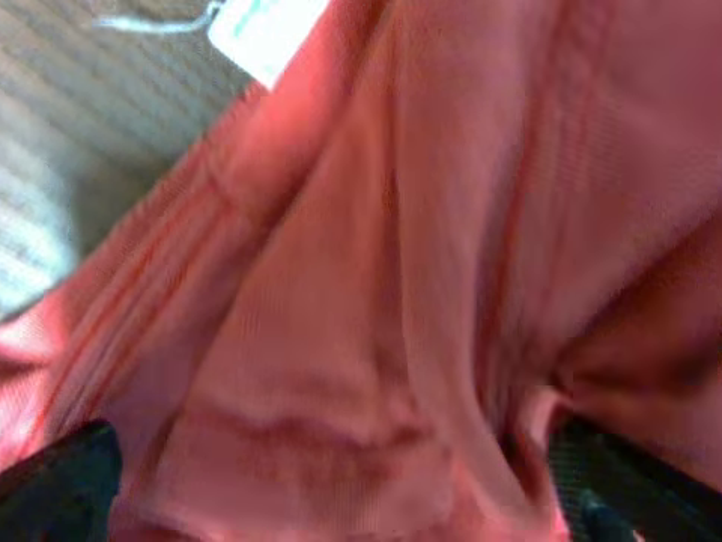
the spot at pixel (715, 310) z-depth (millimetres) = 91
the spot at pixel (715, 310) to the spot at pixel (355, 494) straight line (millimetres) = 75
depth reading for the spot at pixel (429, 431) (millimetres) = 96
the spot at pixel (638, 107) z distance from camera (millimetres) = 83
the spot at pixel (230, 89) depth (millimetres) = 84
